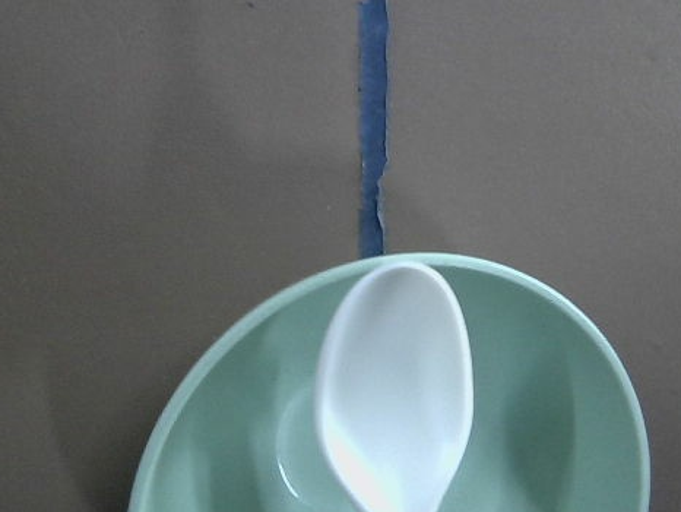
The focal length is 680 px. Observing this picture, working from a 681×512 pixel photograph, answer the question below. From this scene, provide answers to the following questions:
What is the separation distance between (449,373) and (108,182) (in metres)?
0.113

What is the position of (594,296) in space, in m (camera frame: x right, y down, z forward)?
(0.089, 0.014, 0.238)

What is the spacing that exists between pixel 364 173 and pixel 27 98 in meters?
0.099

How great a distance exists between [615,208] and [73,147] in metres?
0.177

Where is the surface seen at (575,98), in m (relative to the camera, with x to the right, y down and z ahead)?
(0.079, -0.053, 0.226)

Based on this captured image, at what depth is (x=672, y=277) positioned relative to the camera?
24.4 centimetres

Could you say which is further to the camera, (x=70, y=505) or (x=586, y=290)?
(x=586, y=290)

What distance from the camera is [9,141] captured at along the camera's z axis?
0.190 metres

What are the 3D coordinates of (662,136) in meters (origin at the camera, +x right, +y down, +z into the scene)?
(0.113, -0.042, 0.236)

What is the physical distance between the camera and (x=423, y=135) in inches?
8.50

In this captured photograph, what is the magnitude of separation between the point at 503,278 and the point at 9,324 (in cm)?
13.9

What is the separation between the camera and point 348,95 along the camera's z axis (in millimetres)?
209

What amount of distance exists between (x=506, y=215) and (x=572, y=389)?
0.062 meters

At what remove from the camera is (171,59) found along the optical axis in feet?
0.644

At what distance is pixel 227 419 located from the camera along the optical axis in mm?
187

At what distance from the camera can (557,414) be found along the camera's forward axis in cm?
20.1

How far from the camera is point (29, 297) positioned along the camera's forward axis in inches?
7.74

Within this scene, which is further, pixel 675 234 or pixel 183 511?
pixel 675 234

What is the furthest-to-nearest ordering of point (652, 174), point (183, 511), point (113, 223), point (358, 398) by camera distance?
point (652, 174)
point (113, 223)
point (183, 511)
point (358, 398)

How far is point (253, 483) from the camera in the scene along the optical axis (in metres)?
0.199

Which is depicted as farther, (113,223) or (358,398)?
(113,223)

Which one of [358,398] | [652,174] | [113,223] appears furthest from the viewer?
[652,174]

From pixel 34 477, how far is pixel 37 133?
10.0 cm
